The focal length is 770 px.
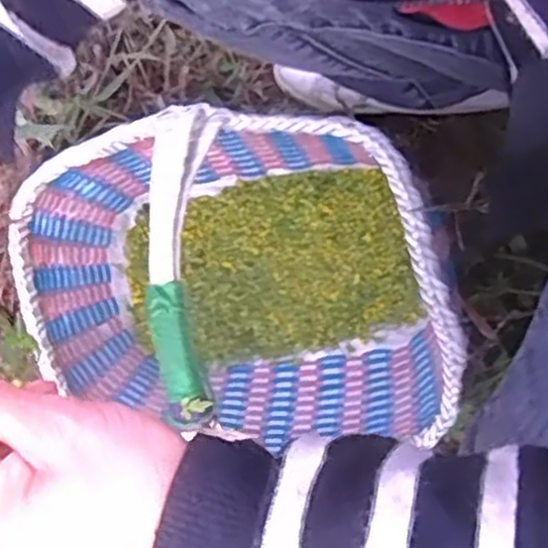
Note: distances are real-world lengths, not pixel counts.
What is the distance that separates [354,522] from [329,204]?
17.16 inches

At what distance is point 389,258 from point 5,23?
0.446m

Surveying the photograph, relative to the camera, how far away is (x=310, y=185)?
25.91 inches

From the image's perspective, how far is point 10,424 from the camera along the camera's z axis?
0.255m

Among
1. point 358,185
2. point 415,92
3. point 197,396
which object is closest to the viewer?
point 197,396

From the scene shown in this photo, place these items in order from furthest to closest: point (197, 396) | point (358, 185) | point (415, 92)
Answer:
point (358, 185) → point (415, 92) → point (197, 396)

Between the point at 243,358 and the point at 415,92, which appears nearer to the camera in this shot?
the point at 415,92

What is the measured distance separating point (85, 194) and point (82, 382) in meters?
0.157

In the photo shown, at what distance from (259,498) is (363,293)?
433mm

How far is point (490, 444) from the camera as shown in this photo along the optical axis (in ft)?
1.155

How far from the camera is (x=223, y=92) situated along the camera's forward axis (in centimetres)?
70.7

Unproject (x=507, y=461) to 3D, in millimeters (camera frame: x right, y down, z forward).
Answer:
(81, 65, 271)

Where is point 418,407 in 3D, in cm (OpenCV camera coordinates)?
(10.9, 10.1, 58.9)

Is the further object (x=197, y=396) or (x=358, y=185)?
(x=358, y=185)

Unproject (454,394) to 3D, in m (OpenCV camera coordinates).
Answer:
(0.122, 0.082, 0.529)

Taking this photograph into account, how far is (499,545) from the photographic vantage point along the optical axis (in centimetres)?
23.6

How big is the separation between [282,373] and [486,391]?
173 millimetres

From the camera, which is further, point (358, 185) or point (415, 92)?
point (358, 185)

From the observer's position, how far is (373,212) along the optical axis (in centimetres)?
65.7

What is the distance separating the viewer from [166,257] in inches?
18.33

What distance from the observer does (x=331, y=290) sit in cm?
66.8

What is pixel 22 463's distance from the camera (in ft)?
0.833

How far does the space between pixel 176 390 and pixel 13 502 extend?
0.220 meters
